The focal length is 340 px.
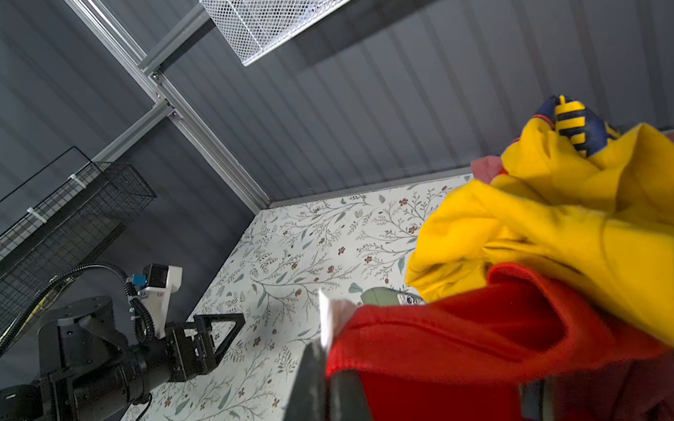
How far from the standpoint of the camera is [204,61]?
0.721 metres

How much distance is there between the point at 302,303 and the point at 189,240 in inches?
16.22

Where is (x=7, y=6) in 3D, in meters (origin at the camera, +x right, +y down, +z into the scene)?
(-0.663, -0.384, 0.629)

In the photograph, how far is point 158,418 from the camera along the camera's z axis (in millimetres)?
658

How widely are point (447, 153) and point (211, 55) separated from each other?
0.524m

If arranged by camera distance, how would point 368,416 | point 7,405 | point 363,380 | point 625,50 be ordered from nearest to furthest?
point 368,416
point 363,380
point 7,405
point 625,50

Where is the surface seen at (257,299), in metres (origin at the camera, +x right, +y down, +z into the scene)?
(-0.164, 0.165, 0.720)

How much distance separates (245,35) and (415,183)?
0.408 metres

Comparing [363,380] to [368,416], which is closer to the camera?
[368,416]

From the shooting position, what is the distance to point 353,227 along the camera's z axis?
690 mm

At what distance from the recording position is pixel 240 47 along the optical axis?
0.482 meters

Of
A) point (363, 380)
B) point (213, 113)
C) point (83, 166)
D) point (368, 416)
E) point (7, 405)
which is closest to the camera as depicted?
point (368, 416)

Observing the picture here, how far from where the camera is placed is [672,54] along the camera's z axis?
0.396 m

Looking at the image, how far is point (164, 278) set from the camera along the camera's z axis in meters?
0.487

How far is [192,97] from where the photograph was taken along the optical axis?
0.831 m

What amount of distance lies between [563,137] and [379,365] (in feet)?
0.753

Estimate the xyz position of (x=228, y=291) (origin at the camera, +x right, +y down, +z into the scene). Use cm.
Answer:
(-25.1, 16.7, 80.5)

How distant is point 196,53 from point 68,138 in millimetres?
315

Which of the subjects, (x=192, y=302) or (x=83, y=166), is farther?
(x=192, y=302)

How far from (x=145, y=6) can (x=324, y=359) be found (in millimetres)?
834

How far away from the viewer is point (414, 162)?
2.274 ft

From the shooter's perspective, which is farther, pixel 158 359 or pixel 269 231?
pixel 269 231

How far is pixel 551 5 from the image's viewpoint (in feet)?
1.324
